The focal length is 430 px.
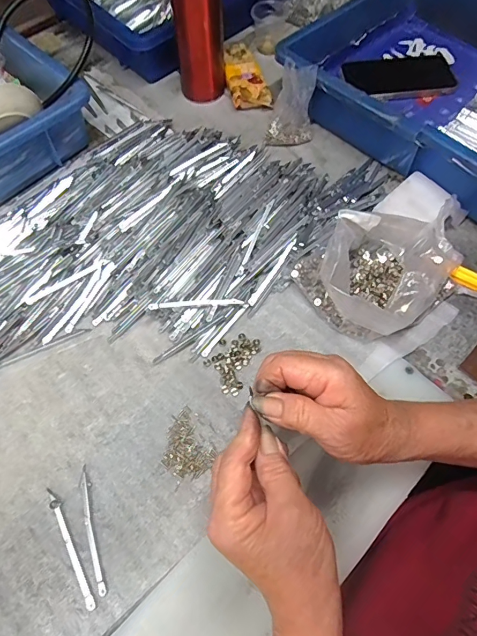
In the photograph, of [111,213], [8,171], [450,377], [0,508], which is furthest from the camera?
[8,171]

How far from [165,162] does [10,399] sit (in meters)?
0.289

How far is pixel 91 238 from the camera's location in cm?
43.6

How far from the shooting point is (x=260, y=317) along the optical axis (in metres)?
0.423

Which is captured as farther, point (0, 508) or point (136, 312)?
point (136, 312)

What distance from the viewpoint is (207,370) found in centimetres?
39.8

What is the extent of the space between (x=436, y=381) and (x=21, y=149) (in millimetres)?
478

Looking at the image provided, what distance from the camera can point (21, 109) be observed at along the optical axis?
1.436ft

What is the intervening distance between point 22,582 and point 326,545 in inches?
9.41

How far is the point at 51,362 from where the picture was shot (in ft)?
1.336

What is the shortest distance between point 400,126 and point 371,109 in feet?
0.117

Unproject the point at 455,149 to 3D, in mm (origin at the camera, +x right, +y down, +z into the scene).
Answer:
(211, -164, 418)

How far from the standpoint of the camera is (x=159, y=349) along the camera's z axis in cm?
41.0

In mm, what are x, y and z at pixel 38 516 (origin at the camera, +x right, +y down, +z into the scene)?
(-161, 159, 344)

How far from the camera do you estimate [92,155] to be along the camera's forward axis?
1.711 feet

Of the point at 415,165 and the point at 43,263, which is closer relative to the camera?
the point at 43,263

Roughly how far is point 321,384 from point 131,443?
190 millimetres

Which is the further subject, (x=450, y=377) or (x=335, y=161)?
(x=335, y=161)

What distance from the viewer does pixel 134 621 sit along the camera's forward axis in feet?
1.004

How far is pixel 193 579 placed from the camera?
0.311 metres

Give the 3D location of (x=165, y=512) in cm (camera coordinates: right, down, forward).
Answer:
(-5.8, 15.6, 34.4)

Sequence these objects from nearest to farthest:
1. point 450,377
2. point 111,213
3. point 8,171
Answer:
point 450,377 < point 111,213 < point 8,171

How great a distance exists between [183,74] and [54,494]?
50.2 cm
